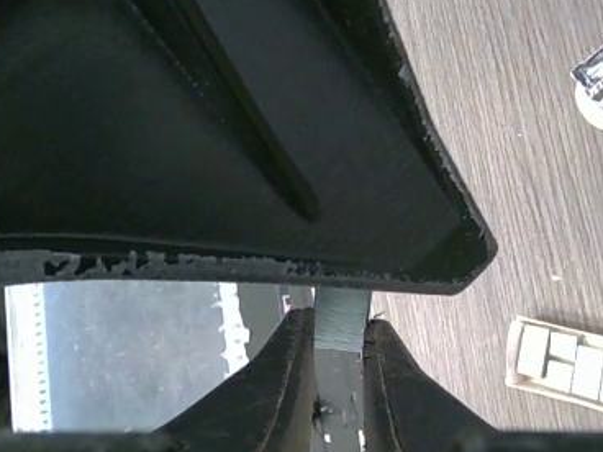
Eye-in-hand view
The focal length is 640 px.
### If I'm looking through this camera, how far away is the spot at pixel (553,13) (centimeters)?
About 29.1 cm.

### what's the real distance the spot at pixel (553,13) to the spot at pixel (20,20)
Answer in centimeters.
I get 27.2 cm.

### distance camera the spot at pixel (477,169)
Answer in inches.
Depth: 12.5 in.

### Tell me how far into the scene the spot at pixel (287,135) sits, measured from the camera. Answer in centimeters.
About 9.2 cm from the camera.

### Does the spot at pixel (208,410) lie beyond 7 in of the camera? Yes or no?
No

